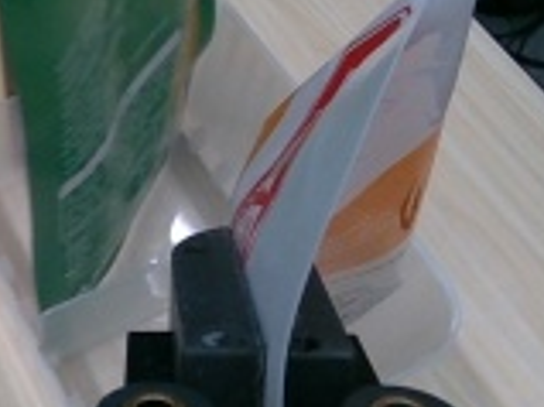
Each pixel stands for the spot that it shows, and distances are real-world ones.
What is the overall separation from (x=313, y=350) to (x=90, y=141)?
169 mm

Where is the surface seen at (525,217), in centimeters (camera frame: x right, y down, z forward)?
(13.7, 0.8, 43.6)

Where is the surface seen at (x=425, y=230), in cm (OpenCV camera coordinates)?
(8.0, 1.5, 41.5)

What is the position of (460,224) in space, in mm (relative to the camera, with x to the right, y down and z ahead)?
(100, 12, 423)

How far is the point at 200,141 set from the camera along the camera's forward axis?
0.406 meters

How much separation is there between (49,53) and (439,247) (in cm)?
27.8

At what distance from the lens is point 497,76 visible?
0.490 meters

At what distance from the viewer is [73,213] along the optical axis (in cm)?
24.9

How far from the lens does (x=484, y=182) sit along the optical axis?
0.442 m

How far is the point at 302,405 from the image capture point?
0.257 ft

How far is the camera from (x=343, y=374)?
0.079 m

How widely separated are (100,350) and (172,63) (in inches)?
5.44

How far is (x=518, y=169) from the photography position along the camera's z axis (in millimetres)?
453

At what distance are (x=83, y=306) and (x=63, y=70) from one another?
128 millimetres

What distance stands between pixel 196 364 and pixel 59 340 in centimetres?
24.8

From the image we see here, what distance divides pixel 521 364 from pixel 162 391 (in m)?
0.345

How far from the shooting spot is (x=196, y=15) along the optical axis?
0.983 feet

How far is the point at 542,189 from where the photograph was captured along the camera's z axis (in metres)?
0.448
